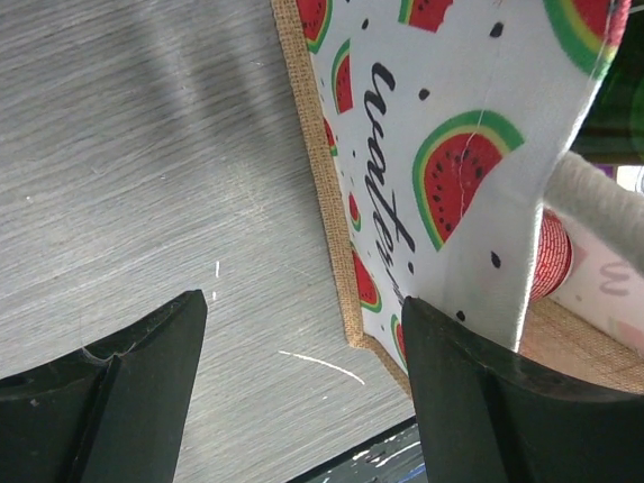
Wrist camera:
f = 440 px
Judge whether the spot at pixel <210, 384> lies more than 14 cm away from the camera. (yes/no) yes
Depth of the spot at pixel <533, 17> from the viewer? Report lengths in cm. around 8.9 cm
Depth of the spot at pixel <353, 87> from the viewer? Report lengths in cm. around 16.5 cm
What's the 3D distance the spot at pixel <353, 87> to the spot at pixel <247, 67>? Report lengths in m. around 0.062 m
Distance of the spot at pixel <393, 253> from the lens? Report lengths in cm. around 17.3 cm
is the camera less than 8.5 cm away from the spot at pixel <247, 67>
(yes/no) no
